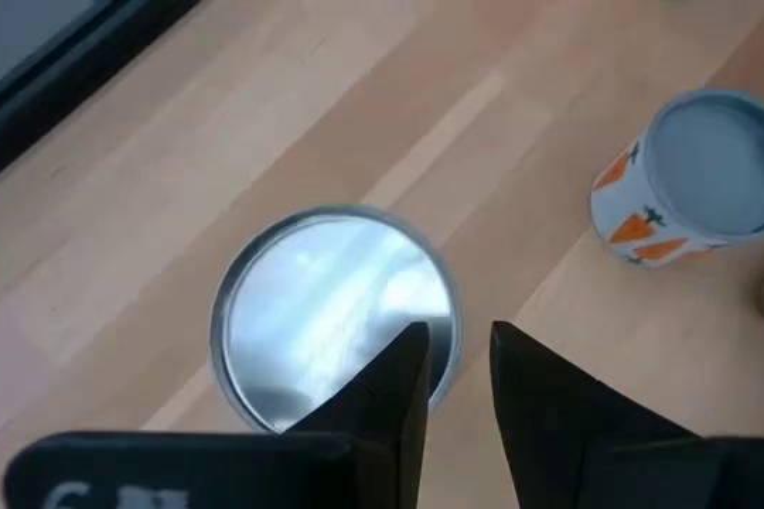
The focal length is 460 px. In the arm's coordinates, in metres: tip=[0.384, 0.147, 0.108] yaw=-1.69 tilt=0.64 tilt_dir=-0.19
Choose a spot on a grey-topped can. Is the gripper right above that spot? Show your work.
Grey-topped can: at (701, 190)
Spot straight below the gripper: (423, 367)
Offset right in the picture ≈ 0.109 m
Offset up in the picture ≈ 0.066 m
Picture right, in the arm's axes = (cos(yaw), sin(yaw)) = (cos(-1.69), sin(-1.69)) = (-0.119, -0.993)
Picture up, in the arm's axes = (-sin(yaw), cos(yaw)) = (0.993, -0.119)
Move = offset right × picture right + offset up × picture up = 0.109 × (-0.119, -0.993) + 0.066 × (0.993, -0.119) = (0.053, -0.116) m
New position = tip + move = (0.384, 0.147) + (0.053, -0.116) = (0.437, 0.031) m
Distance to move = √(0.053² + (-0.116)²) = 0.128 m
Lined up (within 0.02 m)? 0.128 ≥ 0.02, so no
